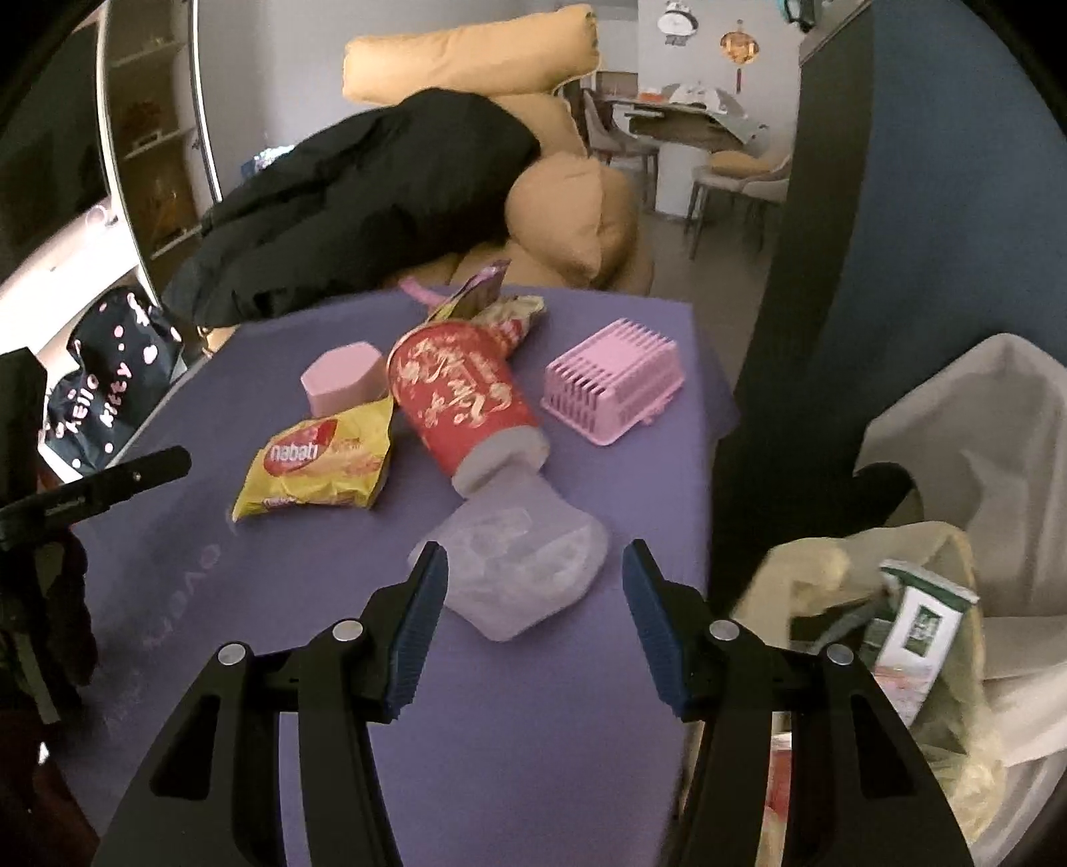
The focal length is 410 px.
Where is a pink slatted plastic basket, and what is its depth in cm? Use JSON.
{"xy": [614, 380], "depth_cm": 22.1}
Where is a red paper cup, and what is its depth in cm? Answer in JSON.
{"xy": [461, 399], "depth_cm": 18.6}
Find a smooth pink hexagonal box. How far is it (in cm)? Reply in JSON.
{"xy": [340, 380], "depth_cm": 25.1}
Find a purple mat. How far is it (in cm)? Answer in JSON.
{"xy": [199, 587], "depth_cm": 17.6}
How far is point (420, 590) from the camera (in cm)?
9.3
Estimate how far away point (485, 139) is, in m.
0.518
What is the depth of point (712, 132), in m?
1.674
